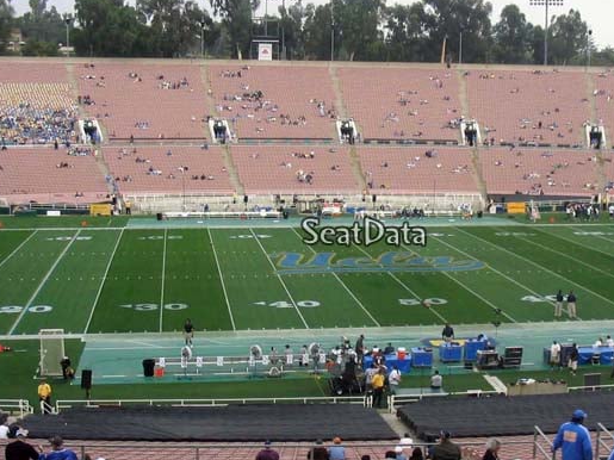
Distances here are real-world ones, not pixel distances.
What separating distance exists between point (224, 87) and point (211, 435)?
59805 mm

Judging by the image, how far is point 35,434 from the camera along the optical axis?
18.1m

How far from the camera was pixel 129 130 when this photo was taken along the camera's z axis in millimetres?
68254

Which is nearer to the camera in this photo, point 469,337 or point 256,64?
point 469,337

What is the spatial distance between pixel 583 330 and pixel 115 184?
38.0 m

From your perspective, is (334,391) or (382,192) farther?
(382,192)

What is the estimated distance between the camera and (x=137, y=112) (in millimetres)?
70556

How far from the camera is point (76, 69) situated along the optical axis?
75.8 m

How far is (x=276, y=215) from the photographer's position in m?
56.4

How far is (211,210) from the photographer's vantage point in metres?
58.3

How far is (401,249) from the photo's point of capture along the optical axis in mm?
44916

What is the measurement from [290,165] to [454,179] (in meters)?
11.3

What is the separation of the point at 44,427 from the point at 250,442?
4378 mm

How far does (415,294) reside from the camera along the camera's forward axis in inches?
1389

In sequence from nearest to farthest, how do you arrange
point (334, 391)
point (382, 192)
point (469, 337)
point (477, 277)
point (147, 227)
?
point (334, 391), point (469, 337), point (477, 277), point (147, 227), point (382, 192)

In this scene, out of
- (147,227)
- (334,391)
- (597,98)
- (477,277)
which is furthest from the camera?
(597,98)

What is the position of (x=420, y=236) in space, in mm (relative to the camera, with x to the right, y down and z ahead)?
(5521, 320, 46572)

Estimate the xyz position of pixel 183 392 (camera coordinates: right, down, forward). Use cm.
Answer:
(-319, 420, 2503)

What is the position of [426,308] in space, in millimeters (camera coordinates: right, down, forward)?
(4159, 2725, 33322)

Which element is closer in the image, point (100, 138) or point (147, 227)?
point (147, 227)

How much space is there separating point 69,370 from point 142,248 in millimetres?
19155

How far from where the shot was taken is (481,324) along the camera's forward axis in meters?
31.2

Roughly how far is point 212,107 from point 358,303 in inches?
1618
